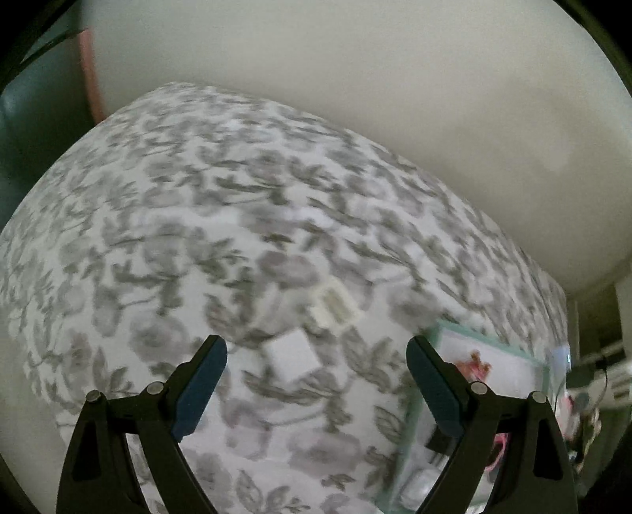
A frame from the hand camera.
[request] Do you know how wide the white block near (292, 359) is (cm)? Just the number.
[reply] 4.0
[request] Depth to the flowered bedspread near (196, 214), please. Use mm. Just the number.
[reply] 269
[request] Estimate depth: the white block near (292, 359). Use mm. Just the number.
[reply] 205
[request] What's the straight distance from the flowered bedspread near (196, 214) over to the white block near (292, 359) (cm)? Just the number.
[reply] 20.5
